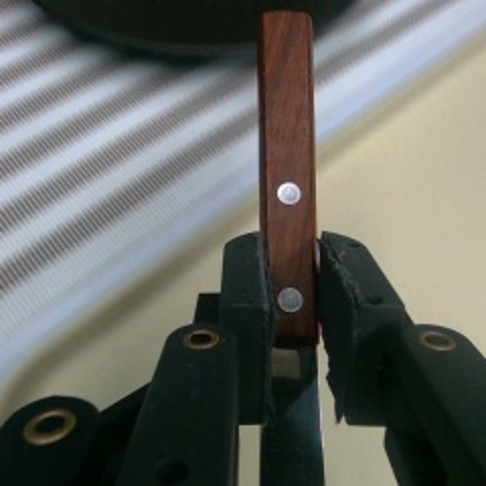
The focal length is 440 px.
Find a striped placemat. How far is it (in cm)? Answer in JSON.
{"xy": [37, 156], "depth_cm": 19.3}
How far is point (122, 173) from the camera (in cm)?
19.4
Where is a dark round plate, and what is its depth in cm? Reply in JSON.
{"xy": [177, 27], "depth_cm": 21.1}
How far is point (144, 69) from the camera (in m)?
0.22
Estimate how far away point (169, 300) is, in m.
0.17
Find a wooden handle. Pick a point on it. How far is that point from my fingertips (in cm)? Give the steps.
Where the fingertips would meet: pixel (290, 272), depth ≈ 11.4 cm
Wooden handle: pixel (286, 132), depth ≈ 10.0 cm
Ahead = object depth - fingertip depth = 10.0 - 11.4 = -1.4 cm
Right of the fingertips ≈ -0.2 cm
Down from the fingertips ≈ -3.3 cm
Straight-line distance = √(ahead² + right² + down²) = √((-1.4)² + (-0.2)² + (-3.3)²) = 3.6 cm
